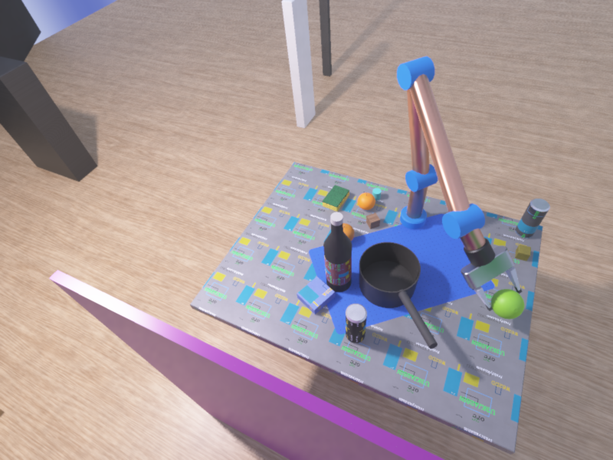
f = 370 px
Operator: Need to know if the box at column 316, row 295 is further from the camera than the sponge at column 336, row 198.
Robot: Nope
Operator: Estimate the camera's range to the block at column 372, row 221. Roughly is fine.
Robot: 1221 mm
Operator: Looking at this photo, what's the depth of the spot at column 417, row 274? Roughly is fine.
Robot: 1050 mm
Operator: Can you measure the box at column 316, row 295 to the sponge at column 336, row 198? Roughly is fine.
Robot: 395 mm
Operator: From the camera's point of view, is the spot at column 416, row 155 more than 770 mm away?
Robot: Yep
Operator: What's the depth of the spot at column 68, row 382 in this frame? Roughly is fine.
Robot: 1625 mm
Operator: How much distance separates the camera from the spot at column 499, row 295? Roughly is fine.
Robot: 932 mm
